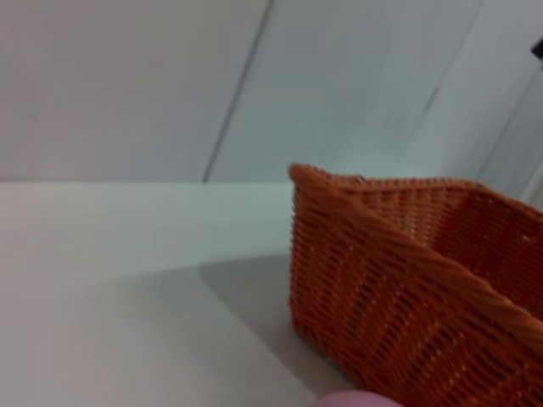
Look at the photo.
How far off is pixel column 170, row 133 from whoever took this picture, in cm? 33.6
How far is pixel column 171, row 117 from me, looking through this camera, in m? 0.331
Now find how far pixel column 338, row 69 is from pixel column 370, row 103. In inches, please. 2.5
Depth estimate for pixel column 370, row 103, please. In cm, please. 45.8
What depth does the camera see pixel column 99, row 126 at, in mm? 302
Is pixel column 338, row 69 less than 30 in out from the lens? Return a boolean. true
